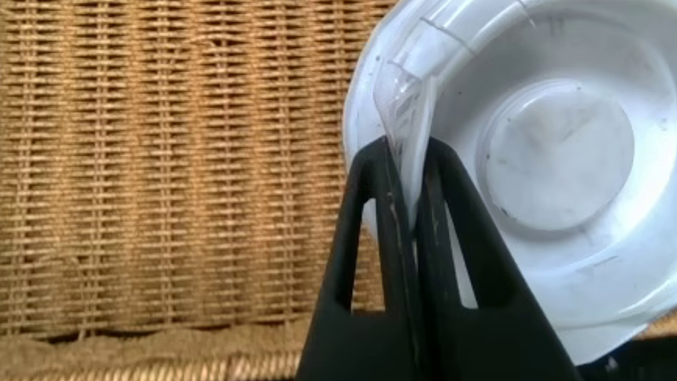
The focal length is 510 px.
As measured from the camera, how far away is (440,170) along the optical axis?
10.7 cm

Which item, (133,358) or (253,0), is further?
(253,0)

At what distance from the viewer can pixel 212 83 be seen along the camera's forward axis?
0.785ft

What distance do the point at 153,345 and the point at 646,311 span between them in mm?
170

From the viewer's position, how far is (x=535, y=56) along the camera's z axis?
0.127 m

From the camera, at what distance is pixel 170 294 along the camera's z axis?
8.96 inches

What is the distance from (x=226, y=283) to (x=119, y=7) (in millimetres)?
140

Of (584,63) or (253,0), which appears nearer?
(584,63)

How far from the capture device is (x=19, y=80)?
0.231 metres

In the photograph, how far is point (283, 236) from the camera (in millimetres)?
234

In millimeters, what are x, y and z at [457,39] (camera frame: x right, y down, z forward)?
(28, -35, 115)

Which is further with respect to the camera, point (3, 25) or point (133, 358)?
point (3, 25)

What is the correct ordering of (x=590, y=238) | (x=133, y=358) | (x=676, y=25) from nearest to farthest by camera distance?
(x=676, y=25), (x=590, y=238), (x=133, y=358)

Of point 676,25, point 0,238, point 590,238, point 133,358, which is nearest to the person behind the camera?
point 676,25

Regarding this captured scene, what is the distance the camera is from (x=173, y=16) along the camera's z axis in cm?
24.1

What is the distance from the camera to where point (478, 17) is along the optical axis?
11.4 cm

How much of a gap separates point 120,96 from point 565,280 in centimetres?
20.2

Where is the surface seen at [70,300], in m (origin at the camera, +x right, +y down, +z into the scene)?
(-0.115, 0.047, 0.224)

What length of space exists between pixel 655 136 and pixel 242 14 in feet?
0.615

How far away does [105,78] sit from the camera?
235 millimetres

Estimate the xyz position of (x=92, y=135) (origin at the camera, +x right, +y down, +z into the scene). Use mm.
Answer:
(-111, -25, 232)

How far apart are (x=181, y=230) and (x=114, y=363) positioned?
0.069m

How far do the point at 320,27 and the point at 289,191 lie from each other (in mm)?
83
